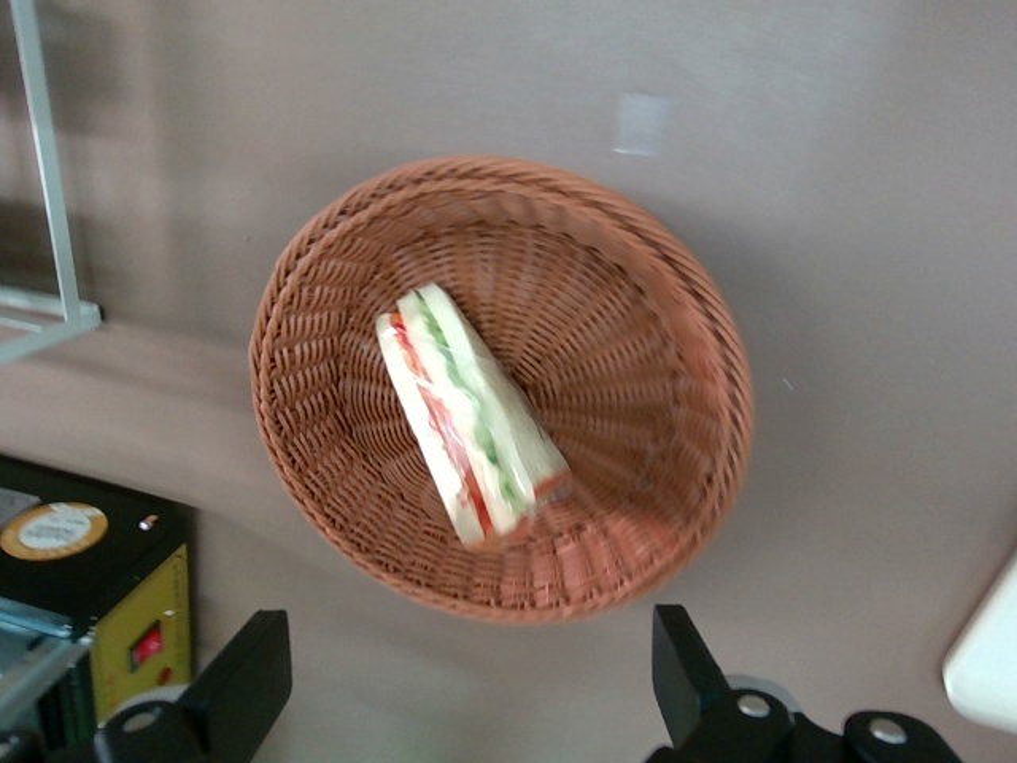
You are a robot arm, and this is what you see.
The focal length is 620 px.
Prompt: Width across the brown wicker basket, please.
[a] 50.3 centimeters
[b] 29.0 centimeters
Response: b

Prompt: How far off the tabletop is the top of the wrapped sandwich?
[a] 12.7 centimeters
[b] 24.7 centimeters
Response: a

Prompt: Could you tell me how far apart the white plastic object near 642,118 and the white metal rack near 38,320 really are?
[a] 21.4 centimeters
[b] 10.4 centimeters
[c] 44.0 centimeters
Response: c

